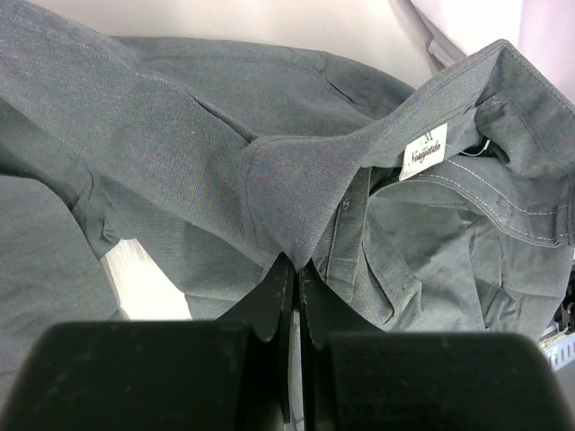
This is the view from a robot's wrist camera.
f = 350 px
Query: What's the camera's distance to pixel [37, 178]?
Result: 21.3 cm
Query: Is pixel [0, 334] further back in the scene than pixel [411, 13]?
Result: no
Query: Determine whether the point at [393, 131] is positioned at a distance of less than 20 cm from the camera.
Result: yes
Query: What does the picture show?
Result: A black gripper is pinching a crumpled grey garment with a white label, with more of the grey cloth spread around on a pale surface.
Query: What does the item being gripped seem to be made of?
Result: Woven fabric, perhaps cotton
